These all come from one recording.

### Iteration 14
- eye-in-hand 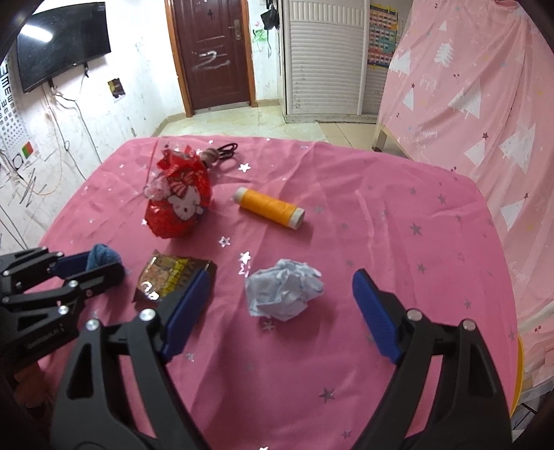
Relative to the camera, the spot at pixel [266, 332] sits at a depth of 113 mm.
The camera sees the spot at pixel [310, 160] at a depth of 220 mm.
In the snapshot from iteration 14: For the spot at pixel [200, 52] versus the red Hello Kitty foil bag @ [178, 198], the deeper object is the spot at pixel [200, 52].
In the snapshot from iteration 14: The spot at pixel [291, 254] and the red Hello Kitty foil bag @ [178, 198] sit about 92 mm from each other.

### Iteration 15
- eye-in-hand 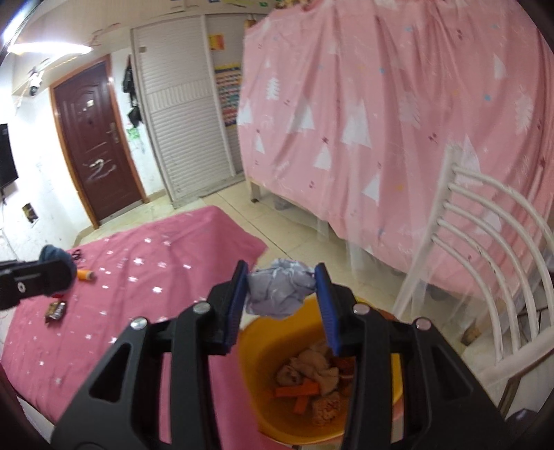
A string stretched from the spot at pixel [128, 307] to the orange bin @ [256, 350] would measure 206 mm.
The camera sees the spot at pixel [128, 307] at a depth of 193 mm.
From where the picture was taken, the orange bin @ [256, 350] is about 295 mm away.
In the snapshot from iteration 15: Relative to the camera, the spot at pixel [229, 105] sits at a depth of 2001 mm.
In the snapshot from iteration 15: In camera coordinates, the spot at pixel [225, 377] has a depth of 132 mm.
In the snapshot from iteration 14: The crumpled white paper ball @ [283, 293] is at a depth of 107 mm.
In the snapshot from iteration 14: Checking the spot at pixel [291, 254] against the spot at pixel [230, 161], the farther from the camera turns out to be the spot at pixel [230, 161].
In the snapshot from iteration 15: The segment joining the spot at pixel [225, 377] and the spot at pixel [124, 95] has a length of 2803 mm.
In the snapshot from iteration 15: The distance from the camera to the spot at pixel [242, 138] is 1630 mm.
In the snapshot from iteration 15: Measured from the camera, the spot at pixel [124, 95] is 1653 mm away.
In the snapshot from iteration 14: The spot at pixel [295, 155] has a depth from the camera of 227 mm.
